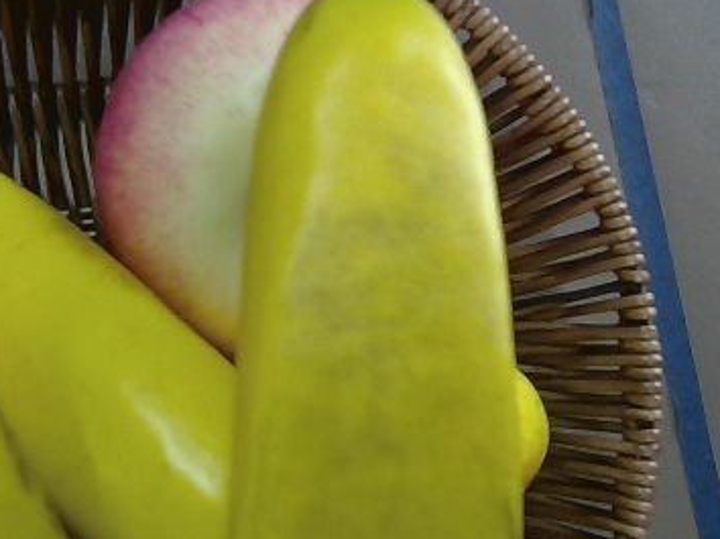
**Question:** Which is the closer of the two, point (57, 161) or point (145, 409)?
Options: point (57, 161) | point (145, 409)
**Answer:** point (145, 409)

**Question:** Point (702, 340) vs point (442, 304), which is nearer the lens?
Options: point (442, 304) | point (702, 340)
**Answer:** point (442, 304)

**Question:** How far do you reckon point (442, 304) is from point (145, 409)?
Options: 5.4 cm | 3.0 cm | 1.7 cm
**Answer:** 5.4 cm

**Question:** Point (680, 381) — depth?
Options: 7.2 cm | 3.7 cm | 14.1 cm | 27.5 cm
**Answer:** 27.5 cm

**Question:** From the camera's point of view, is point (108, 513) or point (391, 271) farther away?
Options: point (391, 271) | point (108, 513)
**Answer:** point (108, 513)

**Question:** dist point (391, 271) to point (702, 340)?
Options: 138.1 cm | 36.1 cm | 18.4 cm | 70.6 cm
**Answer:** 18.4 cm

